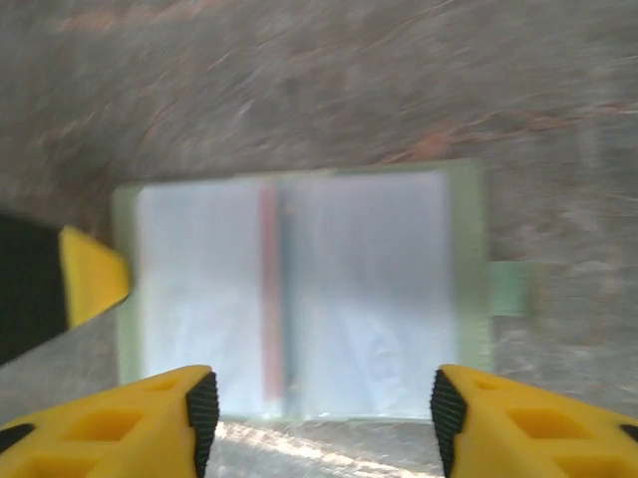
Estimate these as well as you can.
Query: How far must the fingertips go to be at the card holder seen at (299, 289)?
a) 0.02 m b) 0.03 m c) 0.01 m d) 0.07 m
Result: d
